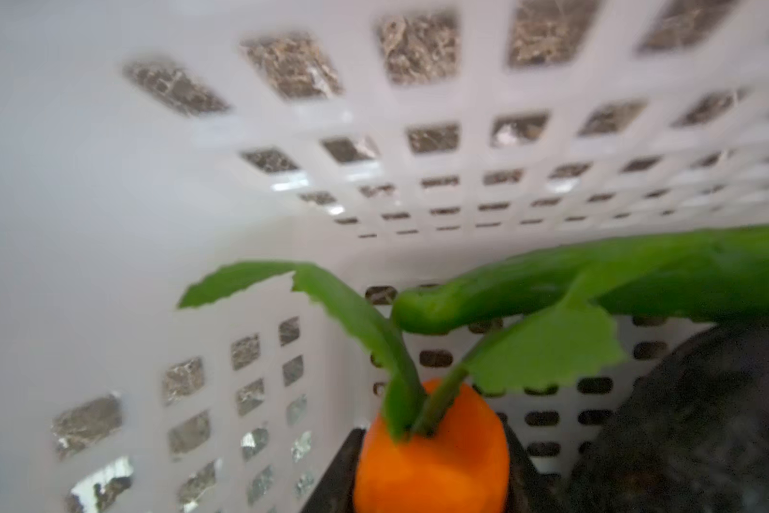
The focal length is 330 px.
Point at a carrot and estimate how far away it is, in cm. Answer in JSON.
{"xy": [429, 486], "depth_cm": 6.4}
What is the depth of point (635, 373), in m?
0.098
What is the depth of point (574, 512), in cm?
6.2
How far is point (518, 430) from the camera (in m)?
0.103
